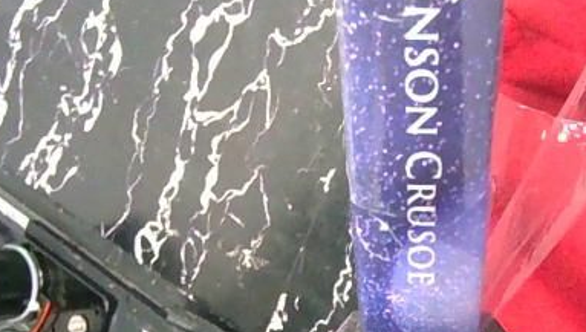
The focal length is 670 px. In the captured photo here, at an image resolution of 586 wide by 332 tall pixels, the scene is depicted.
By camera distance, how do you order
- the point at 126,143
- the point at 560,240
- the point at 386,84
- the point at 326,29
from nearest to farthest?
the point at 386,84 → the point at 560,240 → the point at 326,29 → the point at 126,143

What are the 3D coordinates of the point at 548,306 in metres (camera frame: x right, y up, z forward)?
(0.126, -0.070, 0.310)

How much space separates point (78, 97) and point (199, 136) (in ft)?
0.447

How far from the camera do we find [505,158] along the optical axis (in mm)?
320

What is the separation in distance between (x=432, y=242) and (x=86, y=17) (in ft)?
1.835

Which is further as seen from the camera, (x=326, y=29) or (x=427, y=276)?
(x=326, y=29)

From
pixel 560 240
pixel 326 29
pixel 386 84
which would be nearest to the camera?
pixel 386 84

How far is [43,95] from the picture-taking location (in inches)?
24.71

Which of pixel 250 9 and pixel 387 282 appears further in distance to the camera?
pixel 250 9

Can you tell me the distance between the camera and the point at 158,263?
21.24 inches

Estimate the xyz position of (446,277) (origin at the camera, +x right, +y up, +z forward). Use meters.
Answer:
(0.022, -0.016, 0.091)

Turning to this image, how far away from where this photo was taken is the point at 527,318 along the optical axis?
0.316 m

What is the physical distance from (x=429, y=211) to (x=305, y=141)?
38.0 centimetres

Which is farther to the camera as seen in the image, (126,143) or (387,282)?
(126,143)

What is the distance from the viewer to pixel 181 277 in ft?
1.722

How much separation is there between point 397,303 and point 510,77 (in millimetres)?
243

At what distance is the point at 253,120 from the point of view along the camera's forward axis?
1.620ft

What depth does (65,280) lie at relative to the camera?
0.597m

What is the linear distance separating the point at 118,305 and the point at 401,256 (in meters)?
0.512

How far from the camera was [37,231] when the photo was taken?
2.050ft

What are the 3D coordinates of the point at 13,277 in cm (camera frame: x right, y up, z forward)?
(-22.1, -9.2, 58.1)

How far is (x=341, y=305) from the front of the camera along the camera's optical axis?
0.441 metres

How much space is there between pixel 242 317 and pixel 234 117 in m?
0.145
